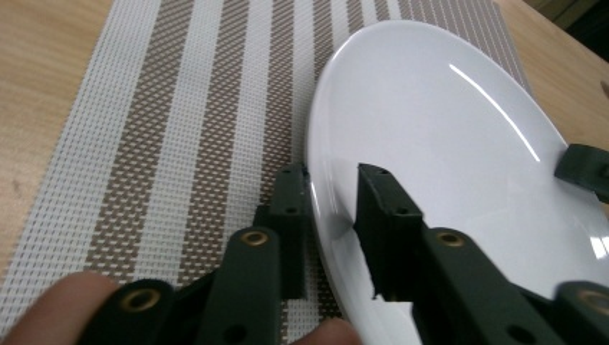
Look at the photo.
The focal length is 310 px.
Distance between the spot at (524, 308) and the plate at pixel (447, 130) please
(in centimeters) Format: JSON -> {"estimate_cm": 14}
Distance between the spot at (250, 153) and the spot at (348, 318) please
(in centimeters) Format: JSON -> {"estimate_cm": 6}
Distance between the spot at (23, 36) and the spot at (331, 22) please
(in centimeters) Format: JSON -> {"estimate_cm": 13}
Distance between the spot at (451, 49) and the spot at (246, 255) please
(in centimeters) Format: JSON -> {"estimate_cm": 18}
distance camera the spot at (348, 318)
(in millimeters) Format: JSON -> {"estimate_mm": 79}
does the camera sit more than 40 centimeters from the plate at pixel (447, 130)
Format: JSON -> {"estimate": false}
